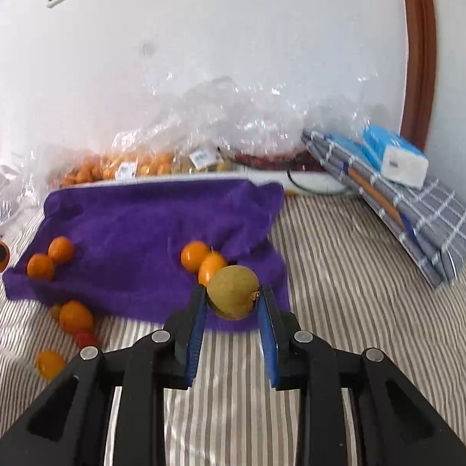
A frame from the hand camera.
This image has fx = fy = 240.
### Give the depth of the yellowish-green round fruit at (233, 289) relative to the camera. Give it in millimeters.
112 mm

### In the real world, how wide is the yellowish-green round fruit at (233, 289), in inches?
1.0 in

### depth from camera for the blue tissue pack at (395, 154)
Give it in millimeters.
291 mm

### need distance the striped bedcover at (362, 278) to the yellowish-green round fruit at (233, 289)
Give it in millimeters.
198 mm

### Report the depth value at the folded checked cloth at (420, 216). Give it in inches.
8.5 in

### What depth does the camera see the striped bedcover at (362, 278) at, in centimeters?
23.9 cm

